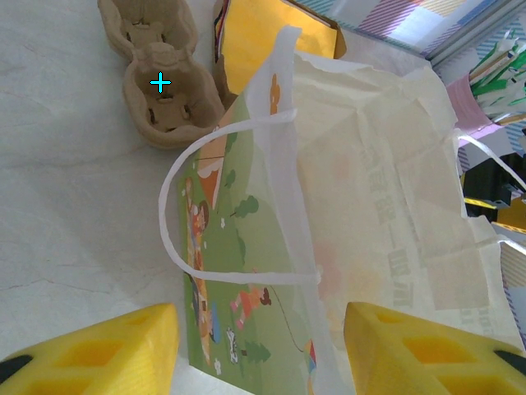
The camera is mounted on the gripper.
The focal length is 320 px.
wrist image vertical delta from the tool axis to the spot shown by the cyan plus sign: Up: 2.9 centimetres.
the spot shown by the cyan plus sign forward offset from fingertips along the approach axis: 33.3 centimetres.
